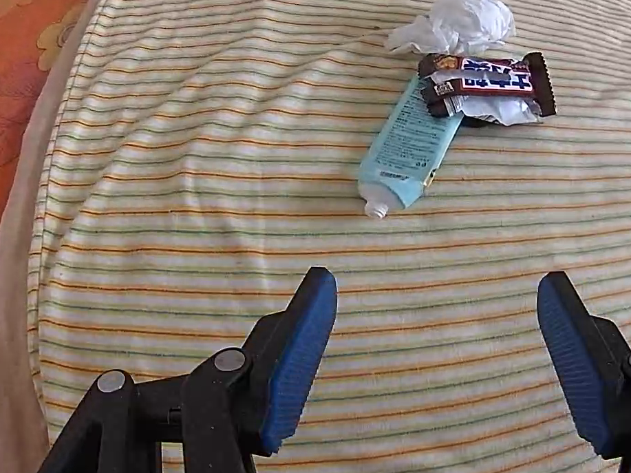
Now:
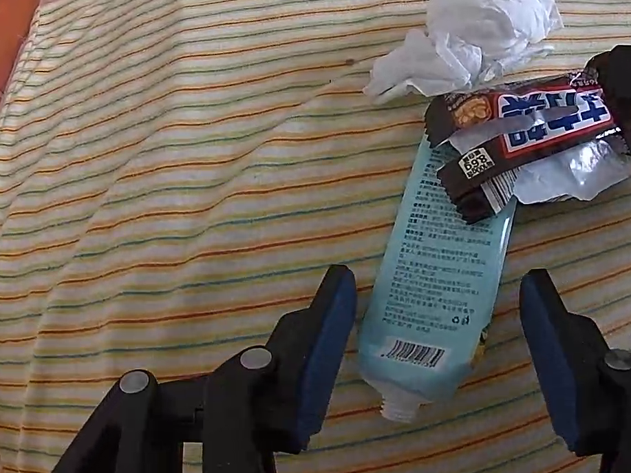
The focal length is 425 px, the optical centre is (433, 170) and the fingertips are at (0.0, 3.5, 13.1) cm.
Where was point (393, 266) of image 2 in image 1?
[385, 135]
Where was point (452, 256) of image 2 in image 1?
[421, 134]
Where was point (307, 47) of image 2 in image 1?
[349, 13]
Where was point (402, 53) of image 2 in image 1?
[411, 27]
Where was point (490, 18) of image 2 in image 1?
[468, 17]
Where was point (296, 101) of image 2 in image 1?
[339, 42]
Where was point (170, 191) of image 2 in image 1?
[251, 73]
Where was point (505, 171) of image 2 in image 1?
[459, 95]
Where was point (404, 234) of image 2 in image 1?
[395, 120]
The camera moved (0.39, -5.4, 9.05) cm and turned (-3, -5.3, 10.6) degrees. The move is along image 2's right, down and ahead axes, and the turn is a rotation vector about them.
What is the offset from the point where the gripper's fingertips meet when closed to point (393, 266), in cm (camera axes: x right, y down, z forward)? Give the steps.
Same point in image 1: (385, 135)
Lens distortion: small
With the camera's turn undone = (385, 135) rotated by (3, 5.3, -10.6) degrees = (417, 119)
Disparity in y = 119 - 266 = -147 px
Pixels from centre = 119 - 170 = -51 px
Depth = (focal length * move down - pixels from centre * move ahead) / disparity = (425 * (-5.4) - (-51) * 9.05) / (-147) = (-2295 - (-461.55)) / (-147) = -1833.45 / (-147) = 12.5 cm
Right of the camera = (x - centre x) * depth / focal length = (393 - 433) * 12.5 / 425 = -1.2 cm
Down from the camera = (y - centre y) * depth / focal length = (266 - 170) * 12.5 / 425 = 2.8 cm
Offset = (right, down, depth) - fingertips = (-1.2, 2.8, 12.5) - (0.0, 3.5, 13.1) = (-1.2, -0.7, -0.6) cm
Is that point where the fingertips would close? yes
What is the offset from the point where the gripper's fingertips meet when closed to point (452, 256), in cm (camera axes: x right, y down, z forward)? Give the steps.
Same point in image 1: (421, 134)
Lens distortion: small
With the camera's turn undone = (421, 134) rotated by (3, 5.3, -10.6) degrees = (452, 111)
Disparity in y = 111 - 256 = -145 px
Pixels from centre = 111 - 170 = -59 px
Depth = (focal length * move down - pixels from centre * move ahead) / disparity = (425 * (-5.4) - (-59) * 9.05) / (-145) = (-2295 - (-533.95)) / (-145) = -1761.05 / (-145) = 12.1 cm
Right of the camera = (x - centre x) * depth / focal length = (452 - 433) * 12.1 / 425 = 0.5 cm
Down from the camera = (y - centre y) * depth / focal length = (256 - 170) * 12.1 / 425 = 2.4 cm
Offset = (right, down, depth) - fingertips = (0.5, 2.4, 12.1) - (0.0, 3.5, 13.1) = (0.5, -1.1, -1.0) cm
Is that point where the fingertips would close? maybe
